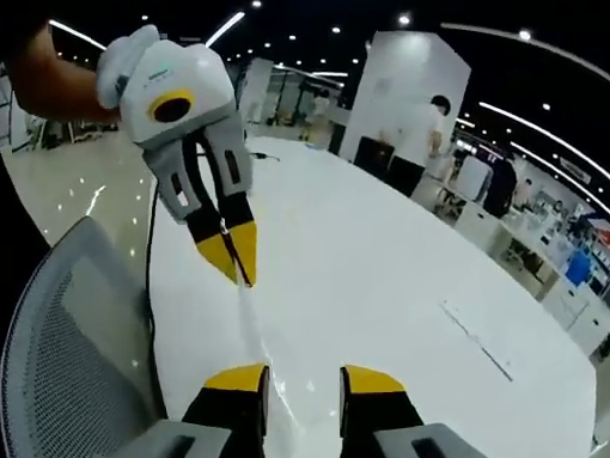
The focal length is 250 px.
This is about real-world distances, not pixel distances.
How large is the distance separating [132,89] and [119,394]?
0.903ft

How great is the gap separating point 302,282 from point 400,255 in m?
0.304

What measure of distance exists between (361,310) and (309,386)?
0.596ft

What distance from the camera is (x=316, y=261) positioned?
517 mm

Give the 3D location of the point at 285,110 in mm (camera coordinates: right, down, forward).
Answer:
(-407, -2495, 4929)

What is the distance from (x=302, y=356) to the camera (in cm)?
32.0

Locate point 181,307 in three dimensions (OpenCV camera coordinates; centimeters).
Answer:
(-18.5, 11.7, 33.5)

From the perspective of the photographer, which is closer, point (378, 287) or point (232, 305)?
point (232, 305)

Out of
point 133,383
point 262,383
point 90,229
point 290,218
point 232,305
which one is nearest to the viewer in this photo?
point 262,383

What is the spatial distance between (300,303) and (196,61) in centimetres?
37.1

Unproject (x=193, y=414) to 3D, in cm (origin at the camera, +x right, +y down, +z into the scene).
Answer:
(-3.5, 5.8, 5.9)

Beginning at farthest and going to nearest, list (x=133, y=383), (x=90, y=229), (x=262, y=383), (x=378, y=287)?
(x=378, y=287) > (x=90, y=229) > (x=133, y=383) > (x=262, y=383)

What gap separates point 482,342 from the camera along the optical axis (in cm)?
40.1

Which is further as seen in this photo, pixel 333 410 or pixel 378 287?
pixel 378 287

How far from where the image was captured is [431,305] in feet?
1.553

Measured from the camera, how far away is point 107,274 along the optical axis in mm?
270

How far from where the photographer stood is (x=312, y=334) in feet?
1.176

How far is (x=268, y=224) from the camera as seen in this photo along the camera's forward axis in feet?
1.950

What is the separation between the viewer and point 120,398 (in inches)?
6.43

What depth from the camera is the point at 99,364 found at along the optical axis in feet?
0.571

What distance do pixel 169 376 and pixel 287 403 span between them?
0.150 metres

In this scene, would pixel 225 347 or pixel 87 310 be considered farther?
pixel 225 347

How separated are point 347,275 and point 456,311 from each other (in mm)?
269
